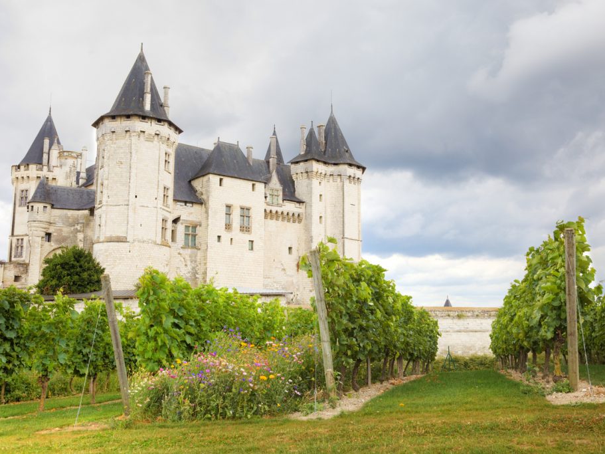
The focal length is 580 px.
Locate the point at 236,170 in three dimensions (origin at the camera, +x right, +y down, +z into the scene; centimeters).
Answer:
(-460, -391, 4051)

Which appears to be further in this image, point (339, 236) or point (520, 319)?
point (339, 236)

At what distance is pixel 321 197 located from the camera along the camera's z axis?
4440 centimetres

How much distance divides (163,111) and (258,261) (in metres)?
11.8

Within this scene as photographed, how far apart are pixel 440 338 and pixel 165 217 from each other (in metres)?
17.7

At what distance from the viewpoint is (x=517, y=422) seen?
23.4 feet

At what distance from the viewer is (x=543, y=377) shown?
1327cm

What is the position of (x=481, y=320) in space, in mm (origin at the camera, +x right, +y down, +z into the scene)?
(9995, 5183, 32510)

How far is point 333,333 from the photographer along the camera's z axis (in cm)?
1171

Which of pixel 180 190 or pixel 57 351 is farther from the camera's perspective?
pixel 180 190

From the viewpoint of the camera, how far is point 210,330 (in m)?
13.8

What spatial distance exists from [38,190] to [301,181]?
18335 mm

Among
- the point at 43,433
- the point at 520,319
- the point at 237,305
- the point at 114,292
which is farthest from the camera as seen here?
the point at 114,292

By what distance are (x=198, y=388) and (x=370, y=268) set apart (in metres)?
5.69

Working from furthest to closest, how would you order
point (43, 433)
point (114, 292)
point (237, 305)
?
point (114, 292) > point (237, 305) > point (43, 433)

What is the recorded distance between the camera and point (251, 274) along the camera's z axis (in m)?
39.6

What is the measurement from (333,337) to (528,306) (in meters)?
4.70

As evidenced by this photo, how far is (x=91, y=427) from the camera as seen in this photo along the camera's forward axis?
8.75m

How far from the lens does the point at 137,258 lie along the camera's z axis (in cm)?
3330

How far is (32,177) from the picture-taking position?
44645mm

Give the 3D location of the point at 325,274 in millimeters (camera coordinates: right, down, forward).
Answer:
(430, 912, 11145)

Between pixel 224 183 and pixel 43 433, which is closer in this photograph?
pixel 43 433

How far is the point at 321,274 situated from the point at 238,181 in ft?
97.3
